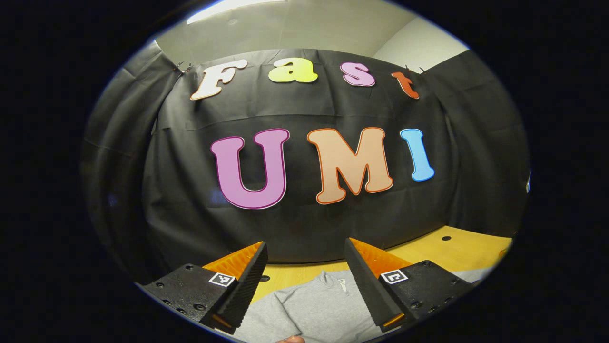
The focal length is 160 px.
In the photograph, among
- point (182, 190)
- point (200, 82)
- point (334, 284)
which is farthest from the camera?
point (200, 82)

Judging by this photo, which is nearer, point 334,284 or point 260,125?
point 334,284

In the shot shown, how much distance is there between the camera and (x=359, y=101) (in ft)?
2.10

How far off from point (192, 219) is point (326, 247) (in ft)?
1.91

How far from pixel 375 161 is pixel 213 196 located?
2.195ft

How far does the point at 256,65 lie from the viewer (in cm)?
64.9

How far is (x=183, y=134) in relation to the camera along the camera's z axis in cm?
52.4

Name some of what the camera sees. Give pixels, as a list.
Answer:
- sweatshirt (319, 305)

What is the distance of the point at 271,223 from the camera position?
1.790 ft

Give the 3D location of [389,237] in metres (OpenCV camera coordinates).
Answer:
(0.353, 0.299, 0.506)

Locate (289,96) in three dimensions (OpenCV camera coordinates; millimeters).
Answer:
(-64, -405, 623)

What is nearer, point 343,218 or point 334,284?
point 334,284

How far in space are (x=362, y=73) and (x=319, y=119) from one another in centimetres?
54.1

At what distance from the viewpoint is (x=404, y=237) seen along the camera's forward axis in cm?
49.4

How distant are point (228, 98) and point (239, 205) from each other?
1.859ft

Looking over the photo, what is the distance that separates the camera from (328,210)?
1.829ft

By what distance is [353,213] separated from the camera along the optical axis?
0.55 meters

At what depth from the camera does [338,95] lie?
65.1 centimetres
